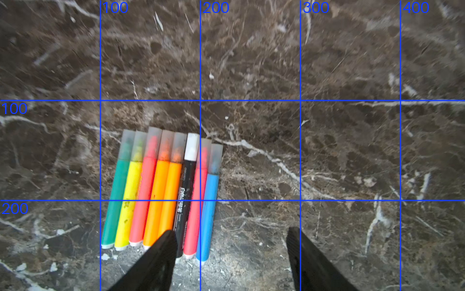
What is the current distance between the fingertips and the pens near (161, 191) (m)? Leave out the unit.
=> 0.136
